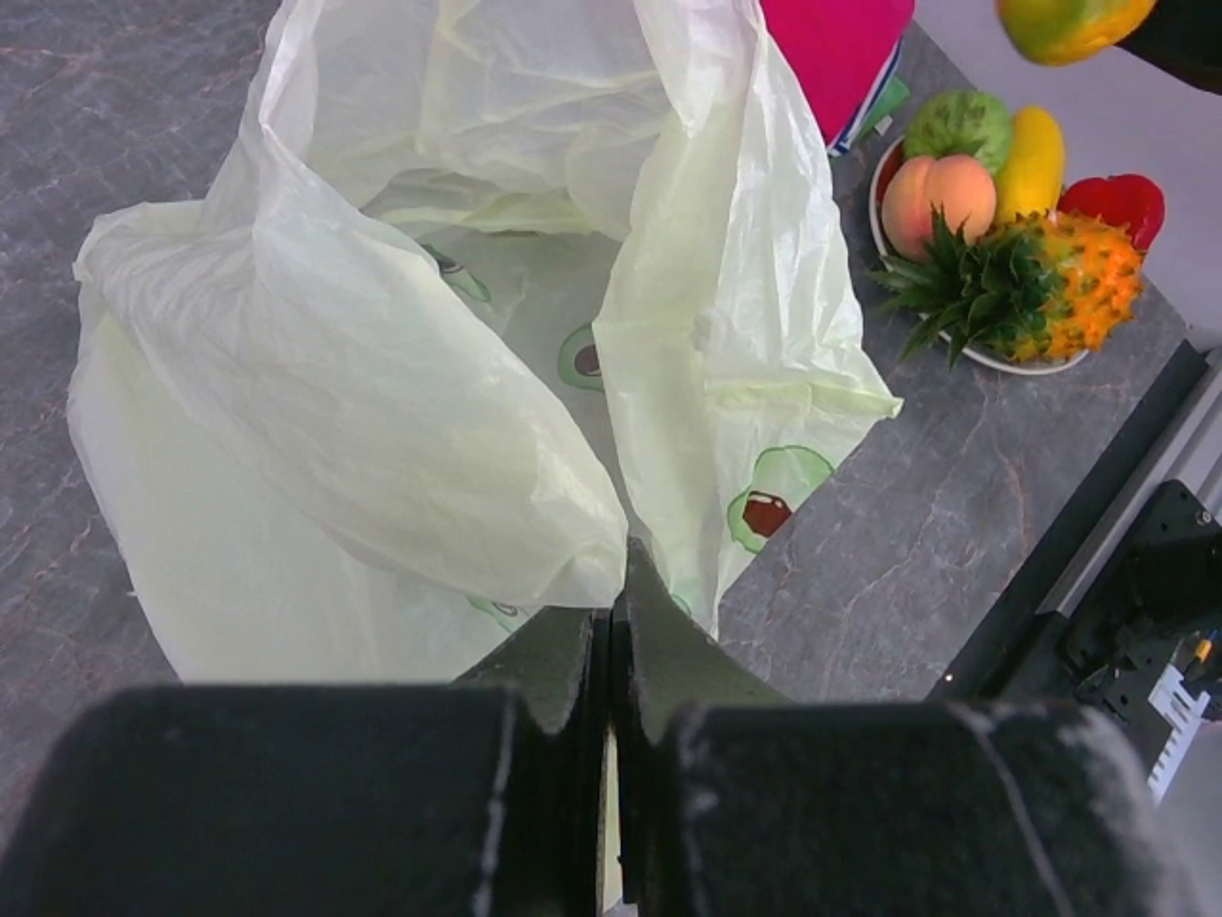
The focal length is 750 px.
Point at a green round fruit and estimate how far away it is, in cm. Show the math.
Location: (959, 125)
Edges: (916, 118), (1011, 139)
Span in pixels = sqrt((1011 - 916)**2 + (139 - 118)**2) = 97 px
Actual span ~ 6.6 cm
Distance from the camera = focal length * actual span / span in pixels = 750 * 6.6 / 97 = 51.0 cm
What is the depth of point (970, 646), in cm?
48.9
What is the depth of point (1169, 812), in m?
0.489
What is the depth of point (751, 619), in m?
0.440
